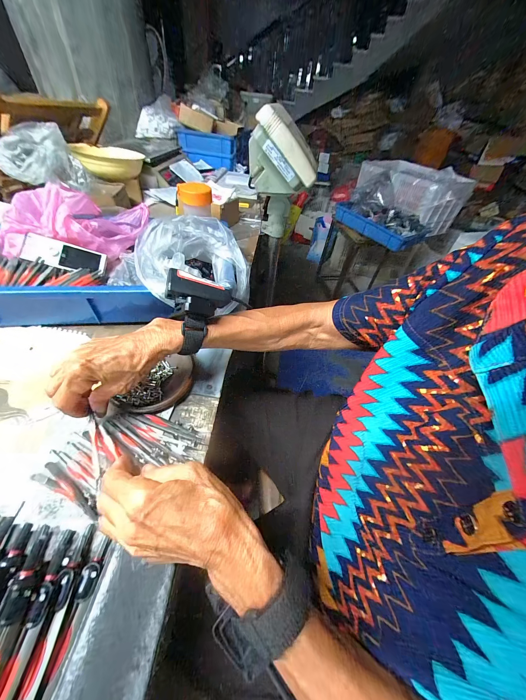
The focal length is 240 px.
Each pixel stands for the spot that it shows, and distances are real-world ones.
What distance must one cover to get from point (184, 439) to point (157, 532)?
0.435 feet

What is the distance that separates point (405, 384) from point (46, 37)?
1520 mm

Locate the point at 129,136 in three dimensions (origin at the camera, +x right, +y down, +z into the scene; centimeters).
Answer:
(-60.9, -97.4, 111.5)

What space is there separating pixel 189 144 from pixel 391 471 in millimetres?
1459

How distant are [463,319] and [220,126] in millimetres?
1496

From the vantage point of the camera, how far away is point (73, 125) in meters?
0.890

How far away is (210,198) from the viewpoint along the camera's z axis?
0.552 metres

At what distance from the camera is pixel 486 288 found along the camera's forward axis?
0.573 feet

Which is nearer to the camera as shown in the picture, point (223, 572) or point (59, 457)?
point (223, 572)

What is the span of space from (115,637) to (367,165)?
2.215 metres

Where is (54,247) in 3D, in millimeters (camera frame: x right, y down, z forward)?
(-377, -185, 441)

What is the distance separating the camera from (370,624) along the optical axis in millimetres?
194

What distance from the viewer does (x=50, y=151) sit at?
550 millimetres

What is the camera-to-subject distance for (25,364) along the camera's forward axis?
34.4 cm

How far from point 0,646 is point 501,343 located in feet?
1.186

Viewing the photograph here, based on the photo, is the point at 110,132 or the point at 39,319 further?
the point at 110,132

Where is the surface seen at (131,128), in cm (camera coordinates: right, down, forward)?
(-59.1, -99.6, 109.9)

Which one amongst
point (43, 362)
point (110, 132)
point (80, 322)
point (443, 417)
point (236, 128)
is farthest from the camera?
point (236, 128)

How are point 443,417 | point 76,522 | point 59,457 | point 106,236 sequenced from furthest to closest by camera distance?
point 106,236, point 59,457, point 76,522, point 443,417

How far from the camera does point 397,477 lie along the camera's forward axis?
0.226 meters

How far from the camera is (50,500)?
0.239 meters

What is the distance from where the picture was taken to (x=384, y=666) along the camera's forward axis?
168 mm

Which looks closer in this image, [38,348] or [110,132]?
[38,348]
